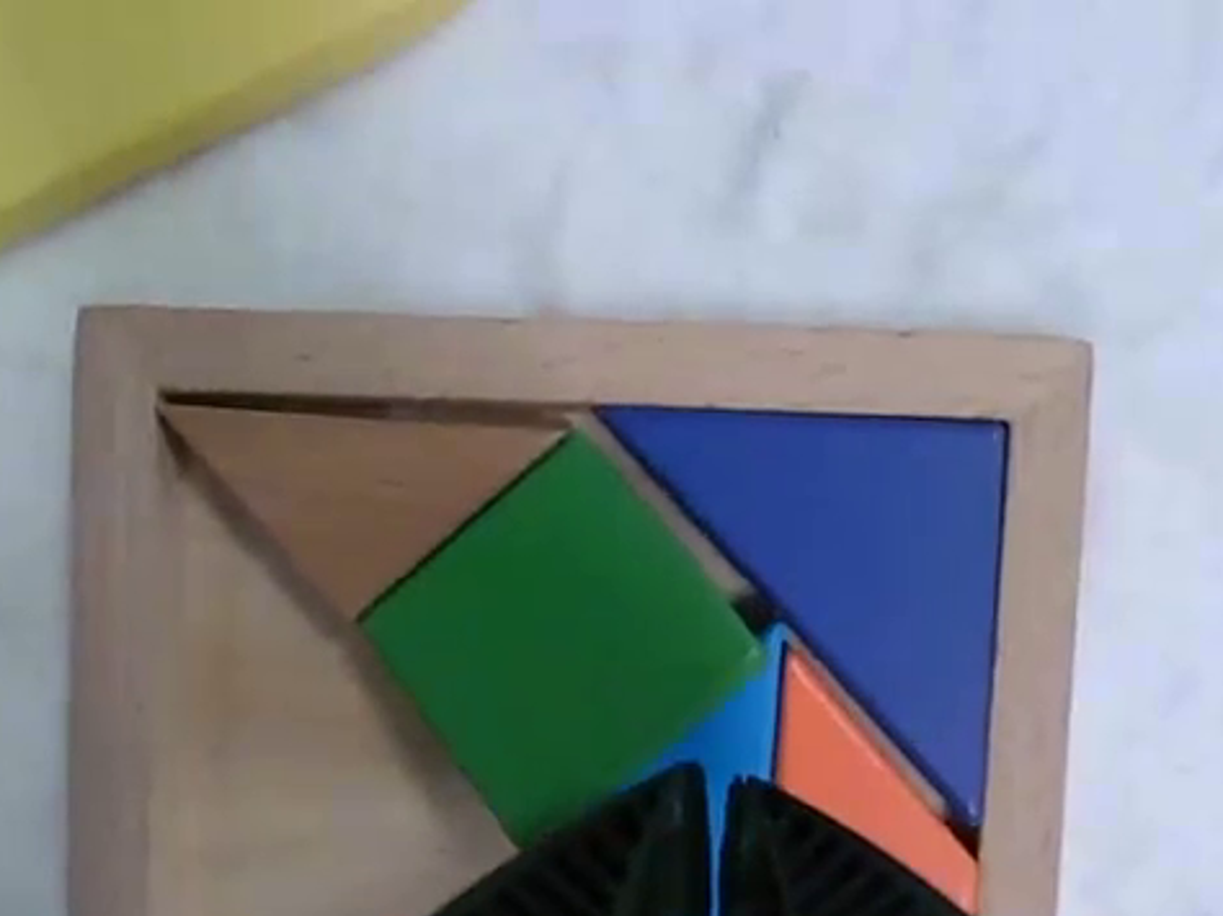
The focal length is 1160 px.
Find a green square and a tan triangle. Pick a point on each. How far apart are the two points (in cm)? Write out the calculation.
Green square: at (561, 633), depth ~ 13.5 cm
Tan triangle: at (347, 494), depth ~ 13.8 cm
Difference in the image plane ~ 3.1 cm
Depth difference = 13.8 - 13.5 = 0.3 cm
Distance = sqrt(difference in the image plane**2 + depth difference**2) = sqrt(3.1**2 + 0.3**2) = 3.1 cm
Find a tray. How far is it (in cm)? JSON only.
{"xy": [181, 855], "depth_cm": 14.9}
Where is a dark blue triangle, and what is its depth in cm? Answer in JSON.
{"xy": [863, 543], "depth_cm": 13.7}
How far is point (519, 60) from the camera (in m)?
0.144
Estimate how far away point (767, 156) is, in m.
0.144
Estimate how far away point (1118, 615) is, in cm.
14.6
